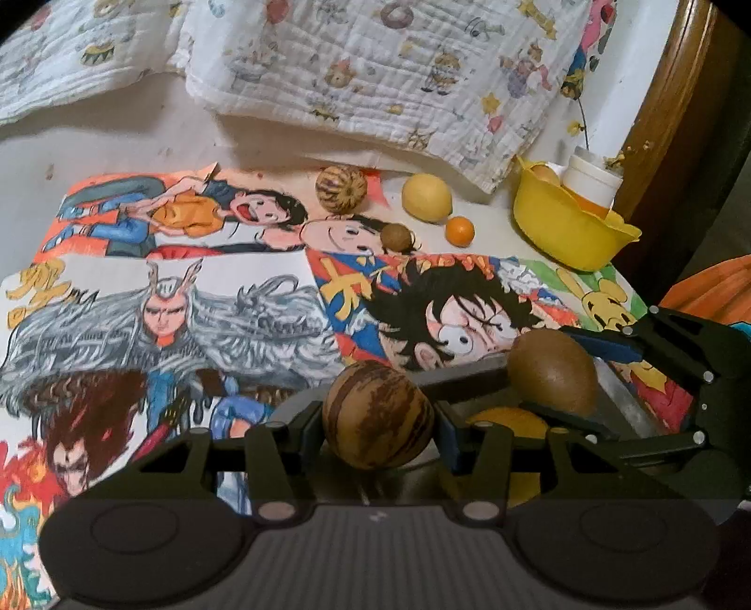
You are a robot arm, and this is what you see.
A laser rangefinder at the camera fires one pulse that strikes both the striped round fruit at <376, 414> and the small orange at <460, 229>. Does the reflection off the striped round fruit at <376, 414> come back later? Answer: No
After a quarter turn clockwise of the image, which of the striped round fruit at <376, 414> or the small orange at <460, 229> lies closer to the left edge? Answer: The striped round fruit
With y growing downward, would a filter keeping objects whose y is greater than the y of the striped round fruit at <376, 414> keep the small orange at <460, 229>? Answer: No
